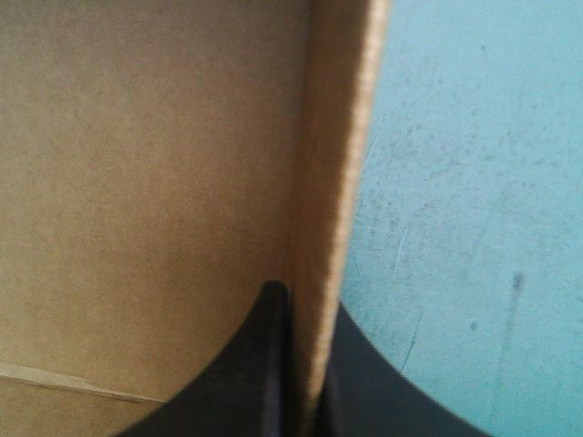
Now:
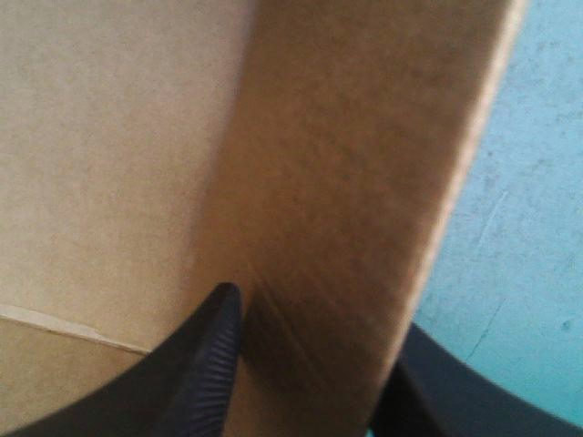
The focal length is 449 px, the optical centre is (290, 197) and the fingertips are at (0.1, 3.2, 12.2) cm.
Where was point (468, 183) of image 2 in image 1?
[378, 226]
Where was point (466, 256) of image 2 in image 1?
[387, 280]
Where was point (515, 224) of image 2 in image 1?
[418, 252]
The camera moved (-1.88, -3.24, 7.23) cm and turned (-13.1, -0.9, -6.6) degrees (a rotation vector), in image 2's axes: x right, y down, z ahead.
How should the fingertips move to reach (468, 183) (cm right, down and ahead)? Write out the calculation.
Same point in image 1: (378, 226)
Lens distortion: small
With the camera's turn undone = (378, 226) rotated by (13.1, 0.9, 6.6) degrees = (388, 133)
Shift in x = 388 - 468 = -80 px
Pixels from centre = 388 - 290 = 98 px
Depth = (focal length * move right - pixels from centre * move ahead) / shift = (449 * (-1.88) - 98 * 7.23) / (-80) = (-844.12 - 708.54) / (-80) = -1552.66 / (-80) = 19.4 cm
Right of the camera = (x - centre x) * depth / focal length = (468 - 290) * 19.4 / 449 = 7.7 cm
Down from the camera = (y - centre y) * depth / focal length = (183 - 197) * 19.4 / 449 = -0.6 cm
Offset = (right, down, depth) - fingertips = (7.7, -0.6, 19.4) - (0.1, 3.2, 12.2) = (7.6, -3.8, 7.2) cm
Would the fingertips close on that exact spot? no
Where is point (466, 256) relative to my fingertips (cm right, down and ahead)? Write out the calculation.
Same point in image 1: (387, 280)
Lens distortion: small
With the camera's turn undone = (387, 280) rotated by (13.1, 0.9, 6.6) degrees = (388, 188)
Shift in x = 388 - 466 = -78 px
Pixels from centre = 388 - 290 = 98 px
Depth = (focal length * move right - pixels from centre * move ahead) / shift = (449 * (-1.88) - 98 * 7.23) / (-78) = (-844.12 - 708.54) / (-78) = -1552.66 / (-78) = 19.9 cm
Right of the camera = (x - centre x) * depth / focal length = (466 - 290) * 19.9 / 449 = 7.8 cm
Down from the camera = (y - centre y) * depth / focal length = (256 - 197) * 19.9 / 449 = 2.6 cm
Offset = (right, down, depth) - fingertips = (7.8, 2.6, 19.9) - (0.1, 3.2, 12.2) = (7.7, -0.6, 7.7) cm
Would the fingertips close on that exact spot? no
